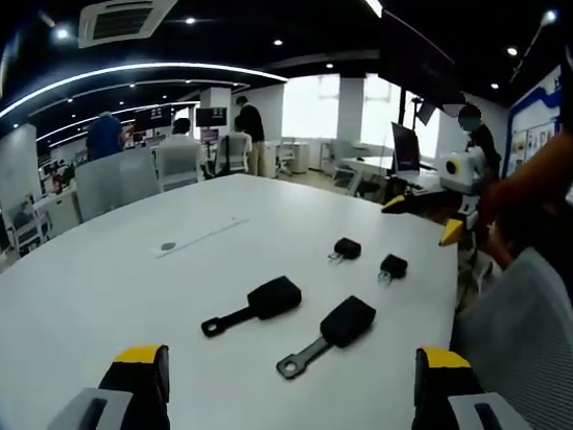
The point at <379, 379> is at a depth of 19.7 centimetres.
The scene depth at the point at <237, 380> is 20.3 centimetres.
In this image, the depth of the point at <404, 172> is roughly 85.1 centimetres.
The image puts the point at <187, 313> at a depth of 30.0 centimetres.
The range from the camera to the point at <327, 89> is 421.1 centimetres.
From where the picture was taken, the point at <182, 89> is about 509.6 centimetres away.
